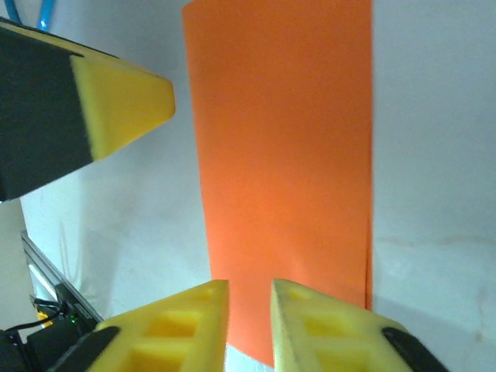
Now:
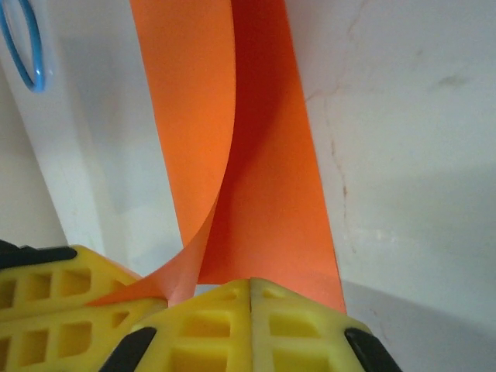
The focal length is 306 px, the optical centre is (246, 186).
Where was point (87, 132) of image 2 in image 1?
hidden
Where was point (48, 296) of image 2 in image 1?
out of view
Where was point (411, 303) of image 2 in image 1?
out of view
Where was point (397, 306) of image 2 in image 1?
out of view
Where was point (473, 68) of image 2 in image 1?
out of view
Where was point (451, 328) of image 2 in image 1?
out of view
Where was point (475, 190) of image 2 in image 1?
out of view
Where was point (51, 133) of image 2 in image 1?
hidden
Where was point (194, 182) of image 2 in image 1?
[257, 238]
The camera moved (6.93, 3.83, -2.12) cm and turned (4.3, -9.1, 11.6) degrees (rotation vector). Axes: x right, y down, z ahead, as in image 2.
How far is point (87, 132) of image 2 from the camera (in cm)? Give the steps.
Same point in image 1: hidden, so can't triangulate
Estimated depth ≈ 30.4 cm
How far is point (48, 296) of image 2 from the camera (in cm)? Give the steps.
Same point in image 1: out of view, so can't triangulate
Estimated depth ≈ 11.2 cm
